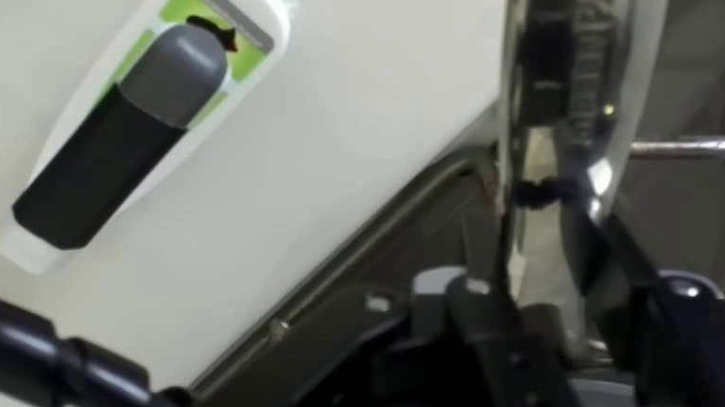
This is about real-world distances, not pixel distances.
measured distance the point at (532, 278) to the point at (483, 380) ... 0.072 m
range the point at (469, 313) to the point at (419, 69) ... 0.136 m
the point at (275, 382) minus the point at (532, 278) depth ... -0.059 m
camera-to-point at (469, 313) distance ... 0.117 m
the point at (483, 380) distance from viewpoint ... 0.093 m
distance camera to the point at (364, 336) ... 0.111 m
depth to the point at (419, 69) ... 0.235 m
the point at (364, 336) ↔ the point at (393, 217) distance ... 0.152 m
